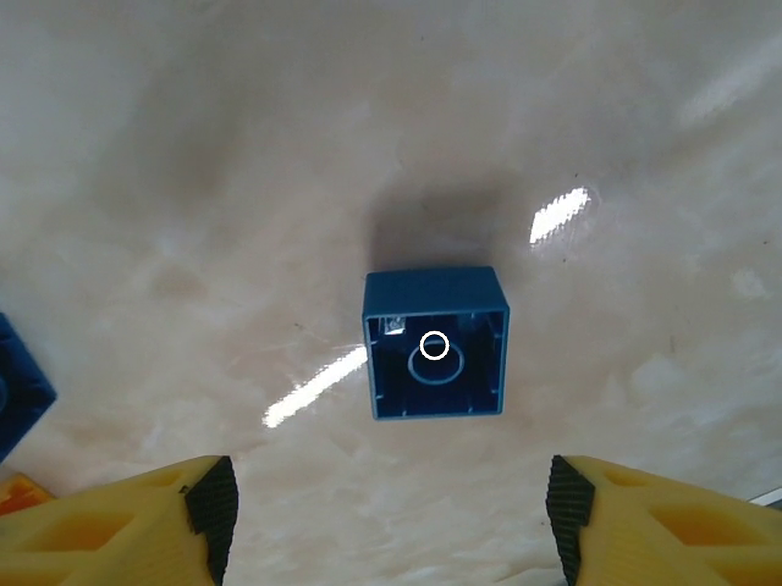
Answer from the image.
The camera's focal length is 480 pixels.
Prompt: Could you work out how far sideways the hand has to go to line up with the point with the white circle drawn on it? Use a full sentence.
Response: The sideways correction needed to align the end effector with the point with the white circle drawn on it is 1.0 centimetres to the right.

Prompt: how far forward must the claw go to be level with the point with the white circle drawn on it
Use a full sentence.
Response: To be level with the point with the white circle drawn on it, the gripper must still advance 3.3 centimetres.

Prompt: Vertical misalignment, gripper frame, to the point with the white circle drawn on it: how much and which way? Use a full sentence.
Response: In the gripper's frame, the point with the white circle drawn on it sits relative to its pointing line, up or down, at 1.0 centimetres up.

